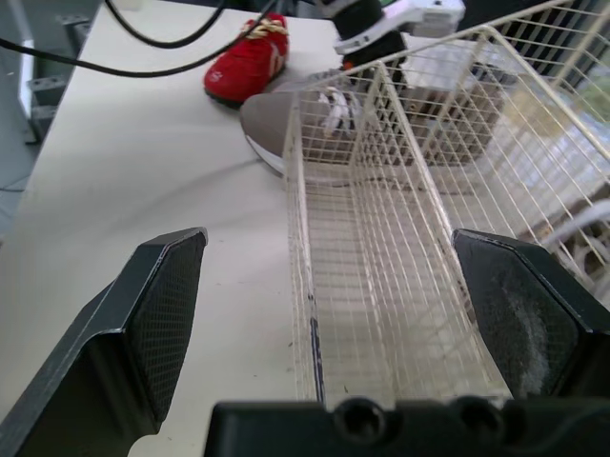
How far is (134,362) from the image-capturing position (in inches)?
2.39

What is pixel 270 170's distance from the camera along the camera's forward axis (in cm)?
37.1

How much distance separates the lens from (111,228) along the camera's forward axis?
0.990ft

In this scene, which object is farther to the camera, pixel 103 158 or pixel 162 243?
pixel 103 158

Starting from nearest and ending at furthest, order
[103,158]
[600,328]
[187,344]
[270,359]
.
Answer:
[600,328] < [187,344] < [270,359] < [103,158]

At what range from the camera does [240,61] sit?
434 millimetres

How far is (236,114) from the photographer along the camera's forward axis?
427mm

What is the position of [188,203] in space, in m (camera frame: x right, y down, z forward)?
(-0.103, -0.021, 0.330)

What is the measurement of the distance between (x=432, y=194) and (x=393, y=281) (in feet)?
0.407

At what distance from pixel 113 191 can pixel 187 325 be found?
0.939ft

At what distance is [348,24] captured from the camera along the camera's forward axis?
33.3cm

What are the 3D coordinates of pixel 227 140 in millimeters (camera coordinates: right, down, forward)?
(-81, -92, 394)

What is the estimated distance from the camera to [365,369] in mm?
250

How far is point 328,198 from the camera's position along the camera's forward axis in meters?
0.358

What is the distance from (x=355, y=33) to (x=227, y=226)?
21.0 centimetres

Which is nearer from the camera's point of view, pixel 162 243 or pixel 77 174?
pixel 162 243

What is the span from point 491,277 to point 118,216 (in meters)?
0.302

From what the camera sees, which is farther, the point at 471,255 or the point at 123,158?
the point at 123,158

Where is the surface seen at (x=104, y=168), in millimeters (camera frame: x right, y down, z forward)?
(-186, -54, 344)

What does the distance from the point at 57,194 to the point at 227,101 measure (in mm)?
204

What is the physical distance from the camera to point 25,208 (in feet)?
0.992

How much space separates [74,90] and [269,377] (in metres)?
0.382

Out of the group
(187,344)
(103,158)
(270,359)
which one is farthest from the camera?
(103,158)
